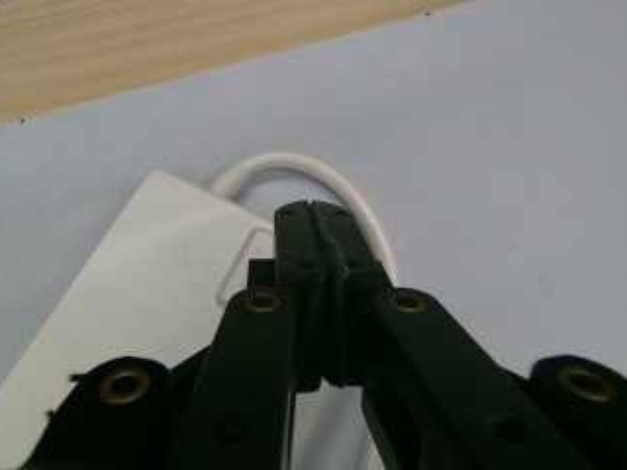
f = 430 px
**Question:** What's the 3D distance the power strip at (149, 284) to the surface at (112, 210), in inches?
**Answer:** The straight-line distance between the power strip at (149, 284) and the surface at (112, 210) is 2.0 inches.

**Question:** What's the 3D distance the surface at (496, 87) to the surface at (614, 326), in inches?
**Answer:** The straight-line distance between the surface at (496, 87) and the surface at (614, 326) is 4.6 inches.

**Question:** What's the 3D distance the surface at (549, 42) to the surface at (541, 179), in inches?
**Answer:** The straight-line distance between the surface at (549, 42) and the surface at (541, 179) is 3.3 inches.

**Question:** What's the 3D distance the surface at (208, 341) to the surface at (567, 190), in inches?
**Answer:** The straight-line distance between the surface at (208, 341) and the surface at (567, 190) is 6.5 inches.

**Question:** What's the distance to the power strip at (149, 284) from the camera position, in inches?
**Answer:** Looking through the camera, the power strip at (149, 284) is about 5.1 inches away.

**Question:** What's the depth to the surface at (541, 179), in inches?
**Answer:** The distance from the camera to the surface at (541, 179) is 7.6 inches.

**Question:** Give me the depth of the surface at (112, 210). Answer in inches.
**Answer:** The estimated depth of the surface at (112, 210) from the camera is 6.4 inches.

